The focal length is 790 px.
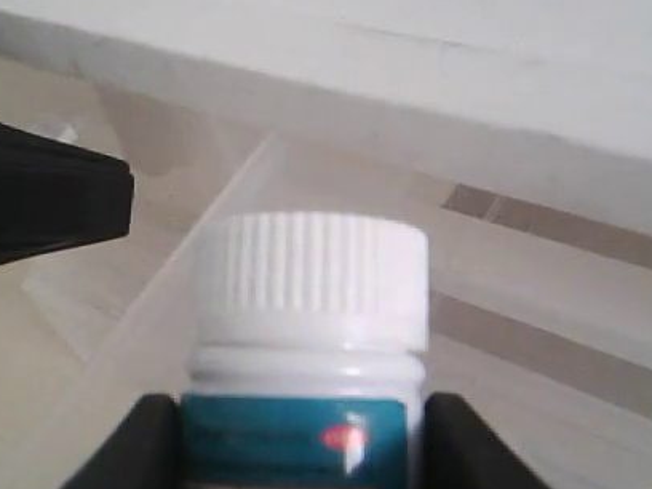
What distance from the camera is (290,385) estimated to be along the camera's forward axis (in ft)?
0.325

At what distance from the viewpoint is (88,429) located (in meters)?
0.418

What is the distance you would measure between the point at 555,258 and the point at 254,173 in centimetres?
8.9

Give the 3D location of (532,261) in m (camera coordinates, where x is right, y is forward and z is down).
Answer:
(0.053, 0.203, 0.004)

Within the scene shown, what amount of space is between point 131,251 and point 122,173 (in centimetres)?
9.0

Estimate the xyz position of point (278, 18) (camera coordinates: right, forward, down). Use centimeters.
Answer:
(-1.1, 18.0, -5.2)

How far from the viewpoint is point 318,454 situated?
0.096 meters

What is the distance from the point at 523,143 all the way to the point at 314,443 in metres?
0.071

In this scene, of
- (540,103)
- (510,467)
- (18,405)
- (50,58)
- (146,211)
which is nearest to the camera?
(510,467)

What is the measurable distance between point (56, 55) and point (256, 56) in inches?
2.81

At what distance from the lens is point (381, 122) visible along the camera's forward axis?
0.158m

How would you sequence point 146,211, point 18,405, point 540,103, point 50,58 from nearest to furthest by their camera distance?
point 540,103, point 50,58, point 146,211, point 18,405

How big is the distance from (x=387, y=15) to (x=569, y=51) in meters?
0.042

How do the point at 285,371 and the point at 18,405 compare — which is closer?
the point at 285,371

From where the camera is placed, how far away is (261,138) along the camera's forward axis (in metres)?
0.218

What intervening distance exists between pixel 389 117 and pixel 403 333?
0.201ft

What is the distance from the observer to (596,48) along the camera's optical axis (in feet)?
0.486

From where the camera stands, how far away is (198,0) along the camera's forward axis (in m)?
0.193

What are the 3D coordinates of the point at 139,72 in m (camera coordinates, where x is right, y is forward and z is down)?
(-0.046, 0.195, -0.043)

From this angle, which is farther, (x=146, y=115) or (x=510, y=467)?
(x=146, y=115)

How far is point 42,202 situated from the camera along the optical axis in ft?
0.767

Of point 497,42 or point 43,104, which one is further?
point 43,104

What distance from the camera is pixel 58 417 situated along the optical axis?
1.403ft
